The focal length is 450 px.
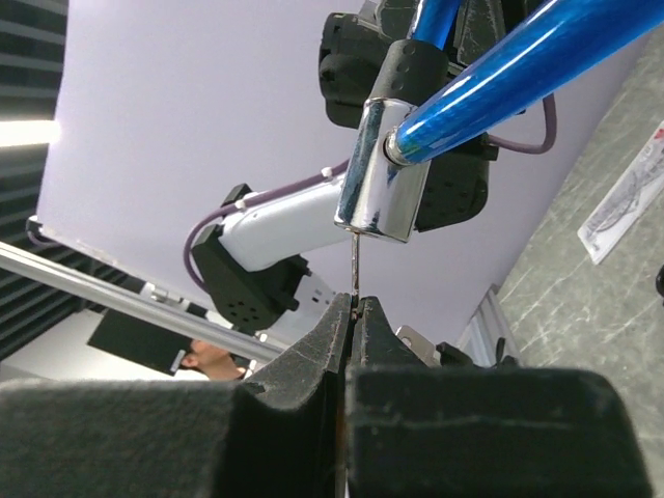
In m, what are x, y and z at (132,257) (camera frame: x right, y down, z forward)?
(-0.404, 0.018, 0.959)

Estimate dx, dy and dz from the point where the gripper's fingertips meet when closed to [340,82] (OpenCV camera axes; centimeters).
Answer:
(-0.4, -12.4, 13.9)

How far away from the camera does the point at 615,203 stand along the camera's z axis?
0.532 meters

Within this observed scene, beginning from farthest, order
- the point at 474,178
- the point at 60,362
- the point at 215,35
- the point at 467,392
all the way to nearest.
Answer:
1. the point at 60,362
2. the point at 215,35
3. the point at 474,178
4. the point at 467,392

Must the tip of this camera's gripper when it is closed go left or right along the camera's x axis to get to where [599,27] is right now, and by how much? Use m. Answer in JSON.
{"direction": "right", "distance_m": 0.026}

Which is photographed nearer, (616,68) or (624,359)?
(624,359)

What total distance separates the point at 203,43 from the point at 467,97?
30.54 inches

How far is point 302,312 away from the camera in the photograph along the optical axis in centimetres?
48.2

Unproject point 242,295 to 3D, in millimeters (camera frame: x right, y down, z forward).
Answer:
(-86, 45, 451)

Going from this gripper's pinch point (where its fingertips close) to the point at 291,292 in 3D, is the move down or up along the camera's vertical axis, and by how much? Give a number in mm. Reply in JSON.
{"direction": "down", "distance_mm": 27}

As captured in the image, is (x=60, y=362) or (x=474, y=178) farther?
(x=60, y=362)

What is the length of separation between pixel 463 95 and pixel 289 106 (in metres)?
0.715

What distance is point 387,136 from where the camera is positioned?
124 mm

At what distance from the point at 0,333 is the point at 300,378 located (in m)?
3.870

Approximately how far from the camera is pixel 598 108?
2.189ft

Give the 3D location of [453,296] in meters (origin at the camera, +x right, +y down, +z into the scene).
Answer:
(0.232, 0.089, 0.837)

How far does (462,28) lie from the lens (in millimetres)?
156

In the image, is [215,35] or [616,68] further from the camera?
[215,35]

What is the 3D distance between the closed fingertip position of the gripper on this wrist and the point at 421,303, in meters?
0.726

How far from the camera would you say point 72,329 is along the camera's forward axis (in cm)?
365.9

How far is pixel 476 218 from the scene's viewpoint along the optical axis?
0.768 metres

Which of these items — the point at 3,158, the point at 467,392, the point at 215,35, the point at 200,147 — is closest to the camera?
the point at 467,392

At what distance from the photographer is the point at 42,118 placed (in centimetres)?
271.0

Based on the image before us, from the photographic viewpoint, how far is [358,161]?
0.133m

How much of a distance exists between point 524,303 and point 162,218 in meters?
0.683

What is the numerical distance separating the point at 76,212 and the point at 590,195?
939mm

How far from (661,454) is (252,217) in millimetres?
401
